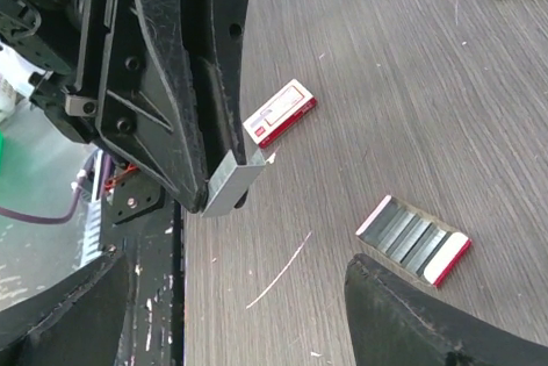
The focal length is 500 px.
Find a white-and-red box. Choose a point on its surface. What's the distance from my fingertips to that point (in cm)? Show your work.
Where the fingertips would meet: at (233, 261), depth ~ 14.9 cm
White-and-red box: at (291, 101), depth ~ 47.6 cm
Ahead = object depth - fingertip depth = 47.6 - 14.9 = 32.7 cm
Right of the fingertips ~ 4.9 cm
Down from the fingertips ~ -11.1 cm
Total distance = sqrt(ahead**2 + right**2 + down**2) = sqrt(32.7**2 + 4.9**2 + (-11.1)**2) = 34.9 cm
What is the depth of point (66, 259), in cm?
56.5
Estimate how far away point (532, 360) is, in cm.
6.8
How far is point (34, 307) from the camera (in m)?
0.098
